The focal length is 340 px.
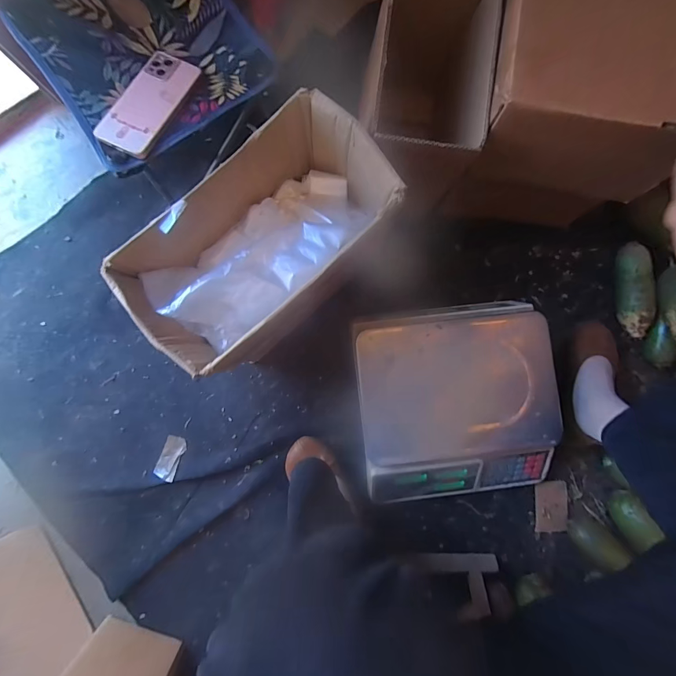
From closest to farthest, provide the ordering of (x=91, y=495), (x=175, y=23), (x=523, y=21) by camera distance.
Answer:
(x=523, y=21) → (x=175, y=23) → (x=91, y=495)

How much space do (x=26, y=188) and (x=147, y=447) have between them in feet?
1.781

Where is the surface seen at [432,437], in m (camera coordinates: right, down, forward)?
(0.156, 0.166, 0.569)

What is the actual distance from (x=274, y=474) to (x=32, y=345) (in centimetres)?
50.8

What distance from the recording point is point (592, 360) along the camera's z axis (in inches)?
24.12

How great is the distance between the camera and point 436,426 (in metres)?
0.569

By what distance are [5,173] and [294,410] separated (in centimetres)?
70.3

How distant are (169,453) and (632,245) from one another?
3.153 feet

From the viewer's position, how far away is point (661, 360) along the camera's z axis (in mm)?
651

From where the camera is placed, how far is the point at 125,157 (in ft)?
1.500

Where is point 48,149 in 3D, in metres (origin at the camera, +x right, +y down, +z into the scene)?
(-0.547, -0.357, 0.647)

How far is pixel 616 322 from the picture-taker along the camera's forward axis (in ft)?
2.204

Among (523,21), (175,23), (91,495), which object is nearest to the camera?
(523,21)

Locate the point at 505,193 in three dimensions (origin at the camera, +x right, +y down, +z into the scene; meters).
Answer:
(0.314, -0.272, 0.641)

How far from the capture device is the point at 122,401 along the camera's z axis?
2.102 ft

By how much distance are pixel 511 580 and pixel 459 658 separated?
158mm

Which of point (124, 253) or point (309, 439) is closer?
point (124, 253)

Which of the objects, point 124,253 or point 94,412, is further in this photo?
point 94,412

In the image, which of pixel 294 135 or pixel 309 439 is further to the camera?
pixel 309 439

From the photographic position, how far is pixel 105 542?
617 millimetres

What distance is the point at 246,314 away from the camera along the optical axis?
1.563 feet

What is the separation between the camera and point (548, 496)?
2.127ft

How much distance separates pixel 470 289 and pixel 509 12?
1.318 ft
